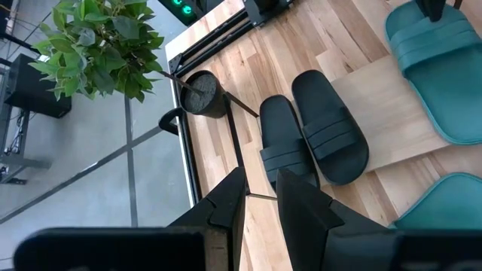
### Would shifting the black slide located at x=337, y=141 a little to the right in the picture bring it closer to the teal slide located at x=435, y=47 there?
yes

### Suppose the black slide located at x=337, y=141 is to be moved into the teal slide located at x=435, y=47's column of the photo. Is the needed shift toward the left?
no

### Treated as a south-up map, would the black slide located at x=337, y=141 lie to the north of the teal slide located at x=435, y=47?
yes

